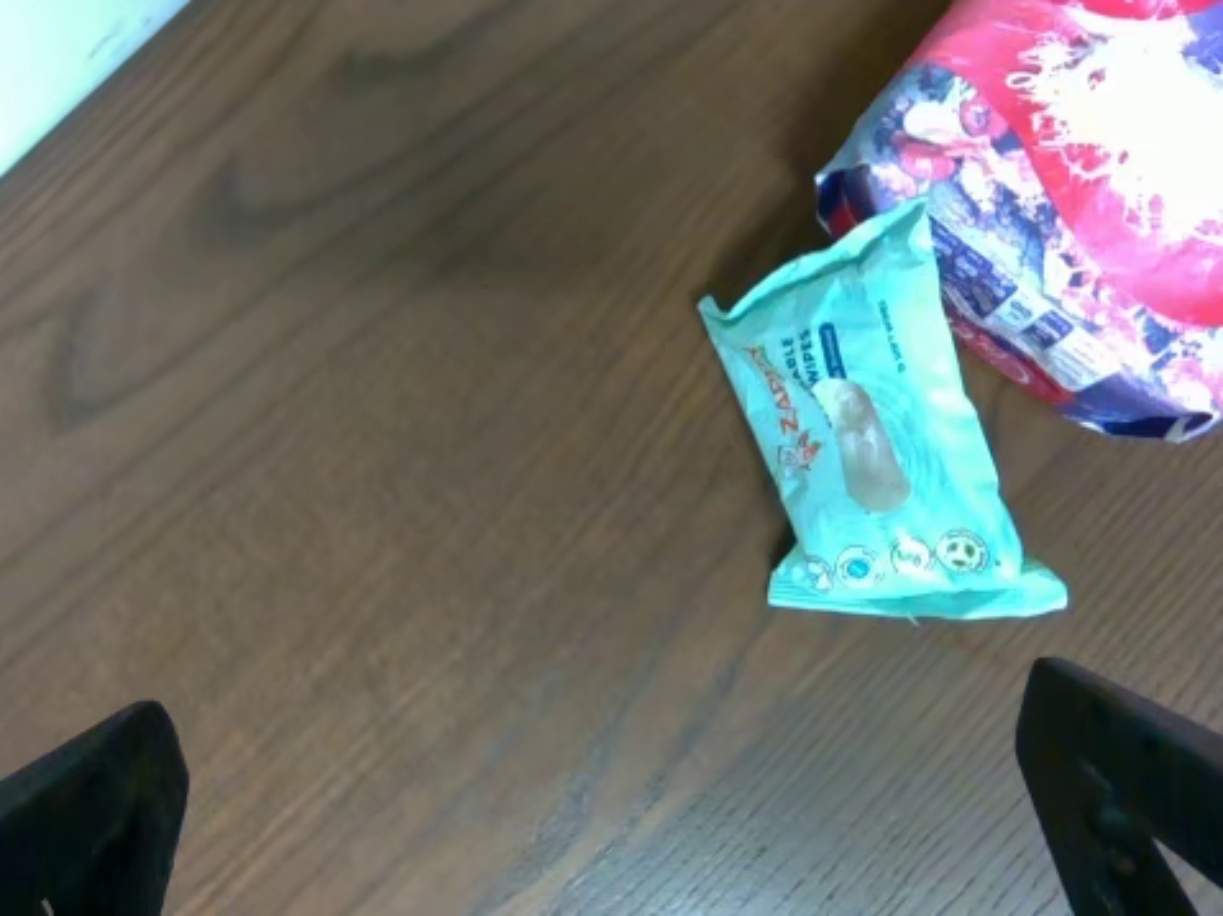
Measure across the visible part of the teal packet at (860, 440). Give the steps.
Physical span ≈ 11.6 cm
Endpoints: (794, 261), (925, 614)
Span in the image = √((925 - 794)² + (614 - 261)²) = 377 px
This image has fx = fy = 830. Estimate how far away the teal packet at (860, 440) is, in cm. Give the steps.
Distance from the camera = focal length · physical span / span in the image = 830 · 11.6 / 377 = 25.5 cm
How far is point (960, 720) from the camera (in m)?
0.269
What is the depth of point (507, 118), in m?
0.316
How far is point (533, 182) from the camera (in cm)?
31.1
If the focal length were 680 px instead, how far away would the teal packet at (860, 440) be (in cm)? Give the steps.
Distance from the camera = focal length · physical span / span in the image = 680 · 11.6 / 377 = 20.9 cm
